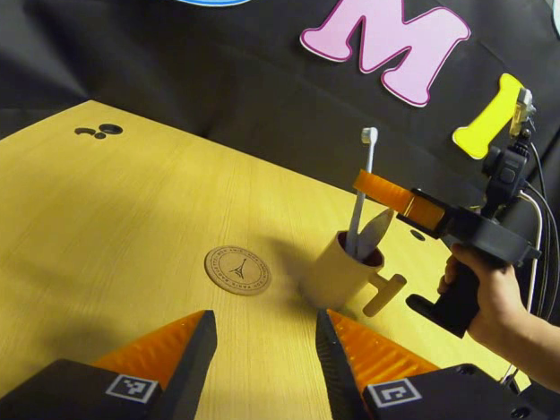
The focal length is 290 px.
Does the camera see the toothpaste located at column 373, row 230 from a shorter distance than pixel column 337, row 321? no
From the camera's point of view, is the cup located at column 338, row 273 or pixel column 370, row 76 farther away? pixel column 370, row 76
Depth reading at pixel column 281, row 152? 709mm
The coaster located at column 237, row 270 — depth? 354mm
Can you tell how far pixel column 62, row 200 is from the camera? 295mm
Depth of pixel column 234, row 195 from the viewer? 519mm
